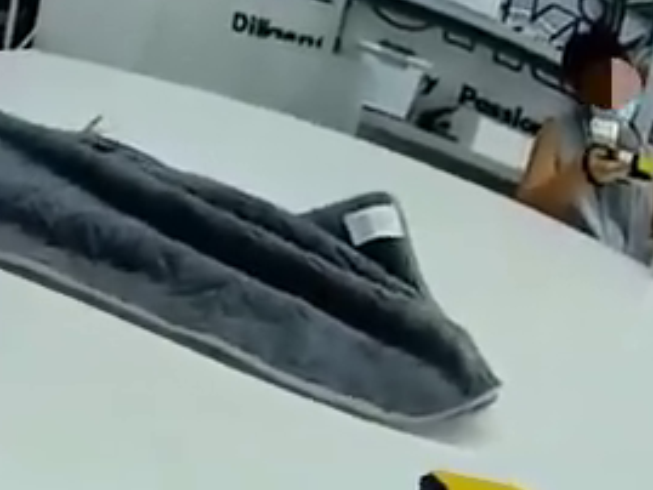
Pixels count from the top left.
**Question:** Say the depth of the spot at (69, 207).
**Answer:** about 320mm

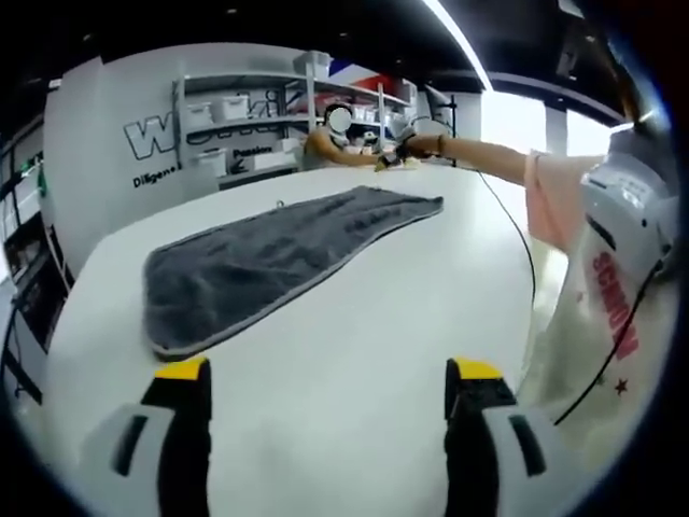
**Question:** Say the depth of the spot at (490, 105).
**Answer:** about 3791mm

